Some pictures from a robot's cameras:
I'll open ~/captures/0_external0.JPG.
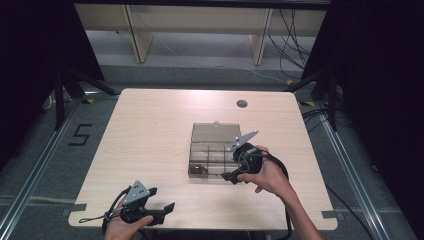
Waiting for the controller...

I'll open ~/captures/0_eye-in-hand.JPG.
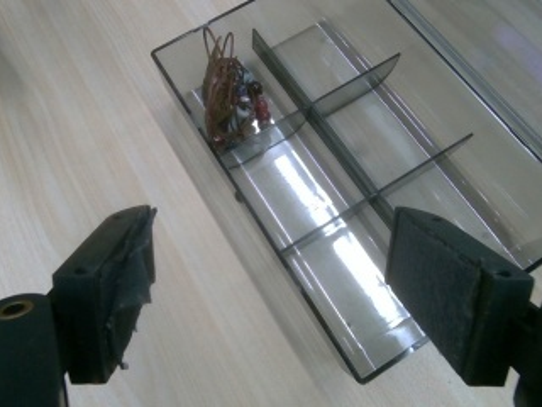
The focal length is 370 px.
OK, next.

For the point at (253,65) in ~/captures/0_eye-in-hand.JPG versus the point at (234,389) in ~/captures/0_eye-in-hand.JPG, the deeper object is the point at (253,65) in ~/captures/0_eye-in-hand.JPG.
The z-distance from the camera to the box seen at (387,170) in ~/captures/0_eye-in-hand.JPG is 21.3 cm.
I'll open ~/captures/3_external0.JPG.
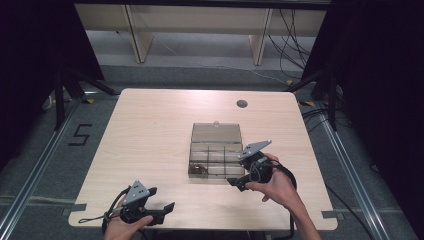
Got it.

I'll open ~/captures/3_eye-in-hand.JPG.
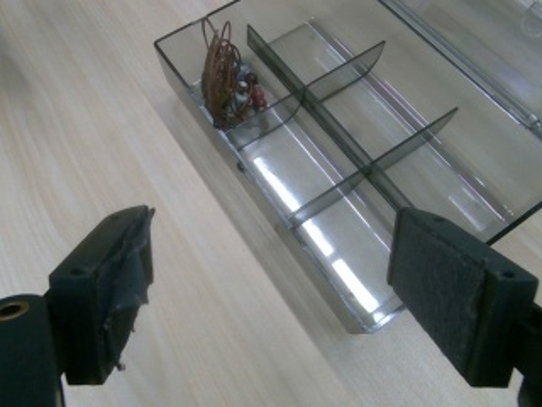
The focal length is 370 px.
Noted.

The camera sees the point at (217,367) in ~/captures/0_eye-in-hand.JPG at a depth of 18.4 cm.
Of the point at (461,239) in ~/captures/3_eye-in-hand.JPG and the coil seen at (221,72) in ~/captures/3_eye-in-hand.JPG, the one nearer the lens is the point at (461,239) in ~/captures/3_eye-in-hand.JPG.
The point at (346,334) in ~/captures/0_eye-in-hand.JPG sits 19.0 cm from the camera.
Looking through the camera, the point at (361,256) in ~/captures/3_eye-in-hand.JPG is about 20.2 cm away.
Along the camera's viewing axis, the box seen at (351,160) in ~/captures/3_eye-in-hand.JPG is 21.9 cm out.
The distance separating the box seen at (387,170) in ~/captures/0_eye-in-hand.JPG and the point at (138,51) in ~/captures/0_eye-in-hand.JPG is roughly 17.5 cm.
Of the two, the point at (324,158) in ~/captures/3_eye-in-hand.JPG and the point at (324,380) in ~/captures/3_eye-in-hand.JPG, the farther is the point at (324,158) in ~/captures/3_eye-in-hand.JPG.
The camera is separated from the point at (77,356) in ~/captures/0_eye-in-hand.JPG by 6.6 cm.
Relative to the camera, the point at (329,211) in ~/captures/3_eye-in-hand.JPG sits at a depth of 21.0 cm.
